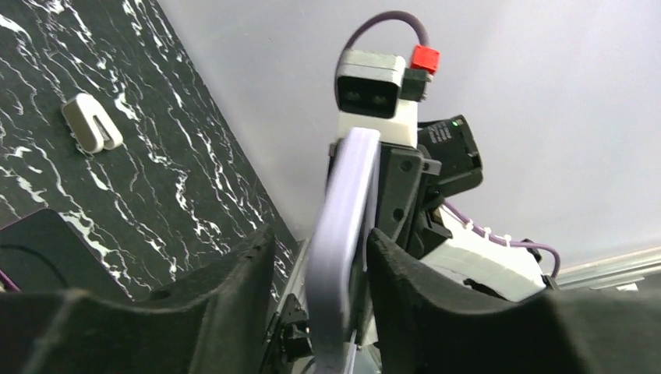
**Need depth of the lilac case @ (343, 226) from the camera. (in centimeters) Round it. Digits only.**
10

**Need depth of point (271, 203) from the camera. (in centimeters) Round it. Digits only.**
76

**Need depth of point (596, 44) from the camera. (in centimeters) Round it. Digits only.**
56

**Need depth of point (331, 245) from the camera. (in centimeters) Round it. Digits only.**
10

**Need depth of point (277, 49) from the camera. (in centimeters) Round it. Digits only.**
67

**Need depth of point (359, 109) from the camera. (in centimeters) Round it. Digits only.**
23

